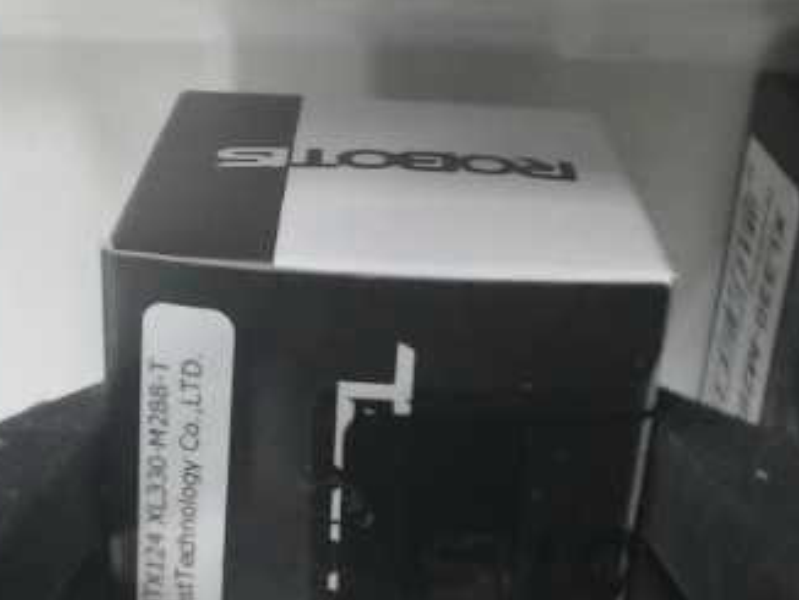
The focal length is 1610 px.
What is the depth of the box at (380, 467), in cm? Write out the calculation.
True size ~ 4.4 cm
Edges: (115, 453), (636, 481)
Apparent size = sqrt((636 - 115)**2 + (481 - 453)**2) = 522 px
Depth = focal length * true size / apparent size = 1610 * 4.4 / 522 = 13.6 cm
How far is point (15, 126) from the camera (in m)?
0.202
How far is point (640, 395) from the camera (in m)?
0.133
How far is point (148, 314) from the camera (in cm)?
13.2
